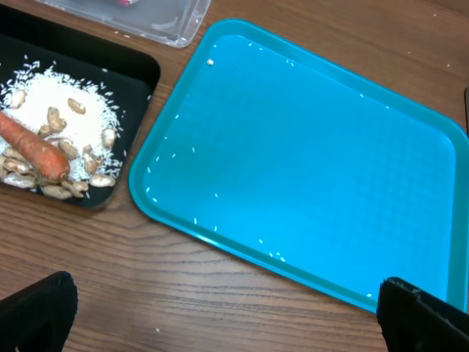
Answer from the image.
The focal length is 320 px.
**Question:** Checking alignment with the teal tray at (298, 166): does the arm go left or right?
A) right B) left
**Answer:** A) right

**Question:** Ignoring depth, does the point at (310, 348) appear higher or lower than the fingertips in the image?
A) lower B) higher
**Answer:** A) lower

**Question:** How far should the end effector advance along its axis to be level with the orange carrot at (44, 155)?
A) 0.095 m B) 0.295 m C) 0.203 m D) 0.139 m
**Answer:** C) 0.203 m

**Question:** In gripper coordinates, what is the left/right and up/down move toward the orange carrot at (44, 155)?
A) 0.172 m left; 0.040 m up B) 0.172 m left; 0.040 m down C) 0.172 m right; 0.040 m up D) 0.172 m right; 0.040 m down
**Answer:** B) 0.172 m left; 0.040 m down

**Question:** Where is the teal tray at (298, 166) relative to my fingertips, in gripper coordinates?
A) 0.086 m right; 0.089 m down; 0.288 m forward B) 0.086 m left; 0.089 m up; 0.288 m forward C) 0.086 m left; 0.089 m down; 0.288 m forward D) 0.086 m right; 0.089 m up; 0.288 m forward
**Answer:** A) 0.086 m right; 0.089 m down; 0.288 m forward

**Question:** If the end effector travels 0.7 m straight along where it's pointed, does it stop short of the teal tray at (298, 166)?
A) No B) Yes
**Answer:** A) No

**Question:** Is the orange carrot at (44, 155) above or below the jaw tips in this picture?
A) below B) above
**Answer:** B) above

